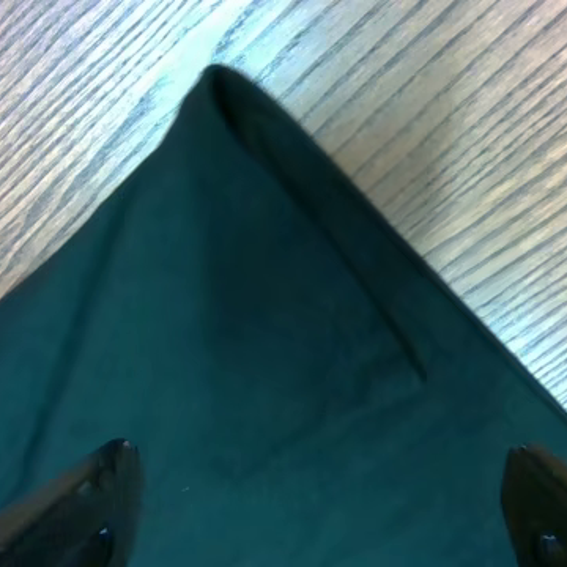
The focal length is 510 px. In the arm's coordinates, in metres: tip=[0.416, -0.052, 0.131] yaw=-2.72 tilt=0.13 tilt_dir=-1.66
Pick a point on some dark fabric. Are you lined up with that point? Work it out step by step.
Dark fabric: at (237, 331)
Where the gripper would land: (304, 267)
Gap right in the image ≈ -0.030 m
Gap up in the image ≈ -0.030 m
Image right, in the arm's axes = (cos(yaw), sin(yaw)) = (cos(-2.72), sin(-2.72)) = (-0.912, -0.409)
Image up, in the arm's axes = (-sin(yaw), cos(yaw)) = (0.409, -0.912)
Move = gap right × image right + gap up × image up = -0.030 × (-0.912, -0.409) + (-0.030) × (0.409, -0.912) = (0.015, 0.040) m
Target = tip + move = (0.416, -0.052) + (0.015, 0.040) = (0.431, -0.012) m
Distance to move = √(0.015² + 0.040²) = 0.043 m
Lined up (within 0.02 m)? 0.043 ≥ 0.02, so no
